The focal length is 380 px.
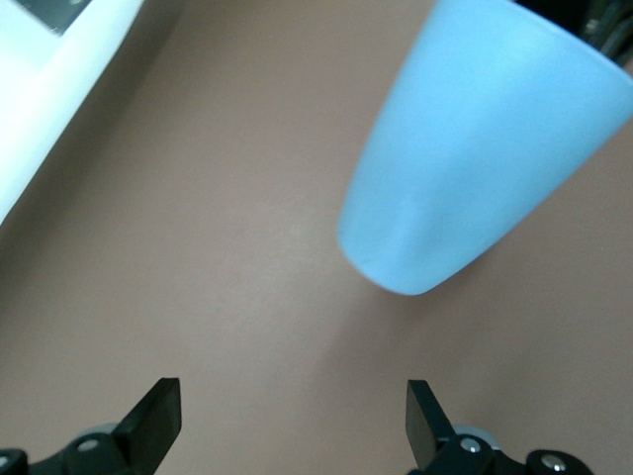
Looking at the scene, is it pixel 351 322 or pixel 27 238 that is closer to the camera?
pixel 351 322

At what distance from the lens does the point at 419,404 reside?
129 millimetres

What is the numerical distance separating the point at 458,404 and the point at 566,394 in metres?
0.121

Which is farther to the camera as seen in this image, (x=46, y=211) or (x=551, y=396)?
(x=46, y=211)

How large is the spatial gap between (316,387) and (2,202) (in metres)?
0.437

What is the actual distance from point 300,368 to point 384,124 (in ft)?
1.064

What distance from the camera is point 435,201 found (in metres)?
0.208

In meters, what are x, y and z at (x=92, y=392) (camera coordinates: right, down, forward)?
(-0.280, 0.186, 0.468)

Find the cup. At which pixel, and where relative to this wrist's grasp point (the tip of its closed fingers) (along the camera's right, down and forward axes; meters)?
[465,148], offset (0.082, -0.108, 0.023)

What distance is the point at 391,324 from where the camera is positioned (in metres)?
0.449

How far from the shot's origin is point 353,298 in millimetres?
453

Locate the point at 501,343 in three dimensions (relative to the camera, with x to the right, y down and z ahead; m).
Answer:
(0.210, 0.118, 0.439)

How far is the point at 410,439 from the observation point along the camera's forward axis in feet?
0.466

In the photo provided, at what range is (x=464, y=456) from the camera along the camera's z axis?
0.327 feet

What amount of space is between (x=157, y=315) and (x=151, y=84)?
291mm

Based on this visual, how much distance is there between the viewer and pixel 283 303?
45.8 centimetres

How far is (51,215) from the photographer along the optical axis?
484 mm
